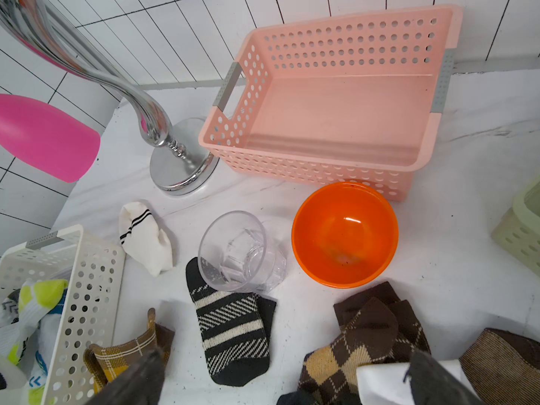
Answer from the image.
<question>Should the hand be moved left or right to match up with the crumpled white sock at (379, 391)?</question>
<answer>right</answer>
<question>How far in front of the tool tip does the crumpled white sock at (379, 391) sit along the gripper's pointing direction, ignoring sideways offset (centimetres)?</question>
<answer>7.2 centimeters</answer>
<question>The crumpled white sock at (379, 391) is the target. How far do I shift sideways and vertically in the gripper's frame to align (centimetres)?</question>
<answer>right 8.0 centimeters, down 13.0 centimeters</answer>
